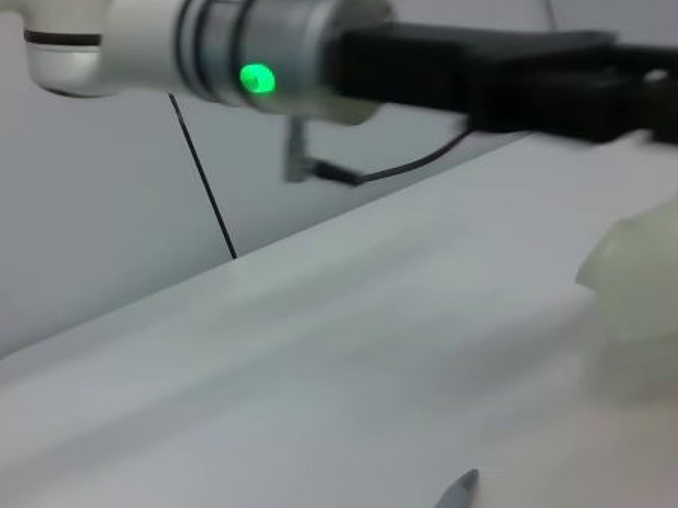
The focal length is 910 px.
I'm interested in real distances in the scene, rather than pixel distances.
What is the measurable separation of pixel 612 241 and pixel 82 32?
288mm

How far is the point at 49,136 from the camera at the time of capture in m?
0.772

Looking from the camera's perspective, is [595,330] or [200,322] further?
[200,322]

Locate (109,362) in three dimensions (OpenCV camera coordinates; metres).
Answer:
(-0.177, 0.084, 0.700)

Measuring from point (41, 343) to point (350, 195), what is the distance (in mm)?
317

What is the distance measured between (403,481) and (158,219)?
1.497 ft

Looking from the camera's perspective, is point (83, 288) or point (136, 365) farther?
point (83, 288)

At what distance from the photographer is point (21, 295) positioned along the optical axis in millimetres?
794

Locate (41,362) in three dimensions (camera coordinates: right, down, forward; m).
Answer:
(-0.245, 0.089, 0.748)

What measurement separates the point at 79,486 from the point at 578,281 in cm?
30.5

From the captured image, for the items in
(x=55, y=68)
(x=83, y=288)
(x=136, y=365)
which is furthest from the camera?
(x=83, y=288)

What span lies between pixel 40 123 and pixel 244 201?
0.196 meters

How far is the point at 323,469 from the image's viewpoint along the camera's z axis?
468 mm

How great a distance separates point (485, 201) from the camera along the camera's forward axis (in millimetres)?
768

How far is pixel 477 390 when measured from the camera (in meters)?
0.492

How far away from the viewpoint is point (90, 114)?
781mm

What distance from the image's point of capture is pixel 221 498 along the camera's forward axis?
472mm

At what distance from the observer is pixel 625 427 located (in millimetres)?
424

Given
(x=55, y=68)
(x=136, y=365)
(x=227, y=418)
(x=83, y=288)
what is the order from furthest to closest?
(x=83, y=288) → (x=136, y=365) → (x=227, y=418) → (x=55, y=68)

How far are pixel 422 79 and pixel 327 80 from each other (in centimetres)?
4.6

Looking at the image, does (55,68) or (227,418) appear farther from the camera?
(227,418)

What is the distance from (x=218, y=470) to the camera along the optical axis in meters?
0.498

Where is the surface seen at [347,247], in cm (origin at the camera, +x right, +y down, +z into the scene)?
(0.7, -0.6, 77.3)
